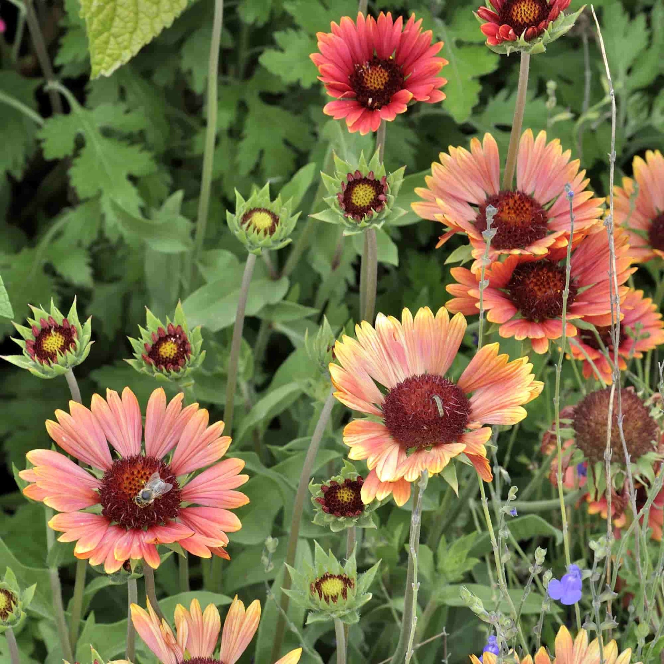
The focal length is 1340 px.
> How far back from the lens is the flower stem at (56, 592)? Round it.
19 inches
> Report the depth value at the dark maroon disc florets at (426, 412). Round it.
17 inches
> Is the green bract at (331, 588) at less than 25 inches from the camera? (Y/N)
Y
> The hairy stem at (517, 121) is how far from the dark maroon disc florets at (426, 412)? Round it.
5 inches
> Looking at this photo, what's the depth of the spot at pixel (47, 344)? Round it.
18 inches
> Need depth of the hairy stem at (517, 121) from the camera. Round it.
19 inches
